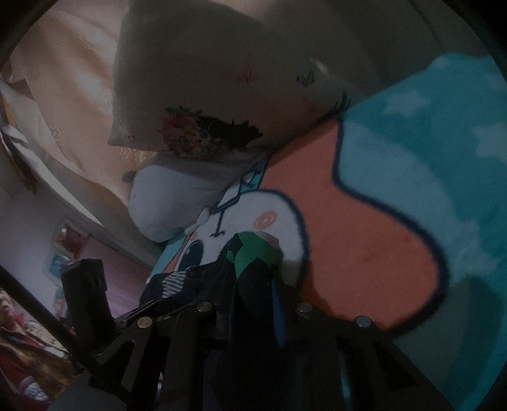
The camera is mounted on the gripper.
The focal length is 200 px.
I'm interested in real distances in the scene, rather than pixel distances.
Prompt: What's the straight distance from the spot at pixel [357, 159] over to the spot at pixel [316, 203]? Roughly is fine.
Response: 59 mm

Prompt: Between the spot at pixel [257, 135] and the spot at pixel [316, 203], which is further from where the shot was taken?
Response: the spot at pixel [257, 135]

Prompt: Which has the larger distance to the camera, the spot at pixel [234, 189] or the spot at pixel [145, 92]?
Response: the spot at pixel [234, 189]

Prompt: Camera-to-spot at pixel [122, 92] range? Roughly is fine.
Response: 191 mm

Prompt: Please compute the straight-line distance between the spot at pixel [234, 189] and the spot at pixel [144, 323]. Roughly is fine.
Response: 299 mm

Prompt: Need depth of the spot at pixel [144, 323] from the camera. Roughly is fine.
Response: 66 mm

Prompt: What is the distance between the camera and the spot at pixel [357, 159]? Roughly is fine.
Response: 157 mm

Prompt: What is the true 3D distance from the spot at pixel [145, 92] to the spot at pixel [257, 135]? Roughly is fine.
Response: 176 mm

